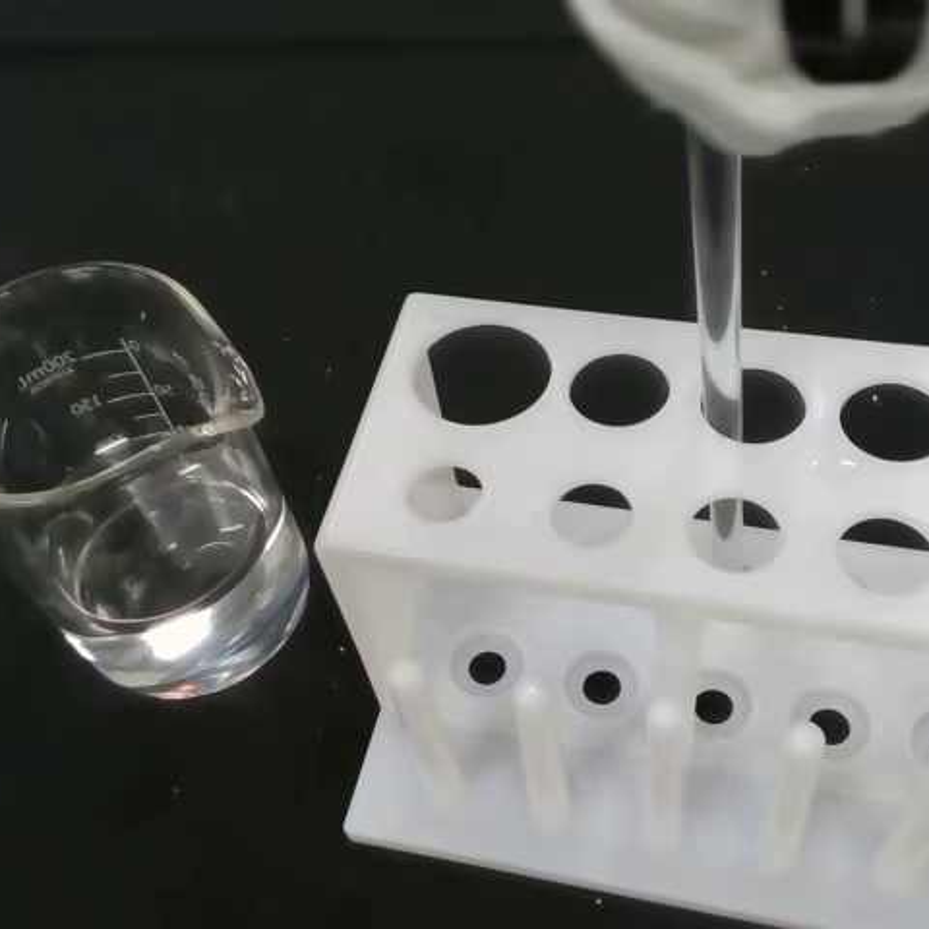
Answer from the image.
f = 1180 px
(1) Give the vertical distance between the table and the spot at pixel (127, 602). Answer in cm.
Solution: Approximately 3.7 cm.
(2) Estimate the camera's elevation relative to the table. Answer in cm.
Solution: Approximately 28.9 cm.
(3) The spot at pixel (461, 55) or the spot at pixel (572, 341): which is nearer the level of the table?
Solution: The spot at pixel (461, 55).
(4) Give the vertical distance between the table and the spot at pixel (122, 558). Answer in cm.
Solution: Approximately 4.8 cm.
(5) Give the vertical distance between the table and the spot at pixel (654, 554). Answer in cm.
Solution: Approximately 8.9 cm.
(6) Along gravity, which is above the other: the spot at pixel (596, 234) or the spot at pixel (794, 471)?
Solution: The spot at pixel (794, 471).
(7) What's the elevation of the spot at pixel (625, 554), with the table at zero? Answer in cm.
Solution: Approximately 8.9 cm.
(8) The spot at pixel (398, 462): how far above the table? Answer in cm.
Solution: Approximately 8.9 cm.
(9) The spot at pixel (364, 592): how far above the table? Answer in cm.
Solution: Approximately 6.6 cm.
